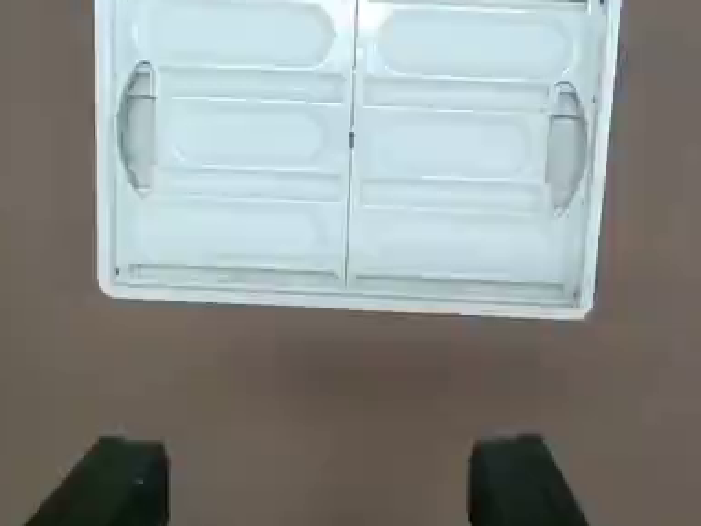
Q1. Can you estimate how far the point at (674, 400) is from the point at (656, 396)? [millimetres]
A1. 17 mm

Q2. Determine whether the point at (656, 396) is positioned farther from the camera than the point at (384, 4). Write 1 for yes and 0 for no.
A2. 1

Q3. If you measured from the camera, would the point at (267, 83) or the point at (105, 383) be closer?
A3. the point at (267, 83)

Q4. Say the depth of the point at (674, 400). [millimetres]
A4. 644 mm

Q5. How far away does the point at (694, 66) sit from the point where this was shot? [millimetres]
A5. 586 mm

